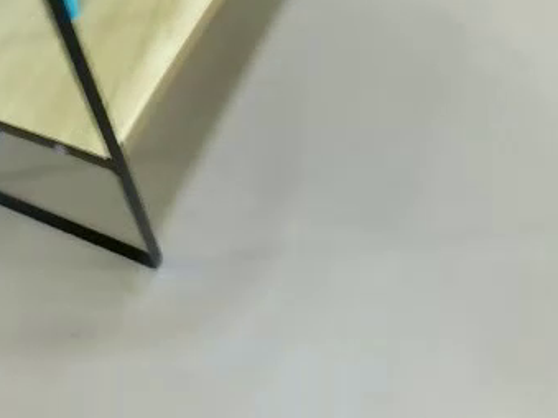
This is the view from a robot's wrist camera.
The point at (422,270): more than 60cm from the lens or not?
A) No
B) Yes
A

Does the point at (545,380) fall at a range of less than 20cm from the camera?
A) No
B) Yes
A

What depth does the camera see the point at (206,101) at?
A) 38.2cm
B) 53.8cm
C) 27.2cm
B

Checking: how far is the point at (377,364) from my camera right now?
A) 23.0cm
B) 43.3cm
B

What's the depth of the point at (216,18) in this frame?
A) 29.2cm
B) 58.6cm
B

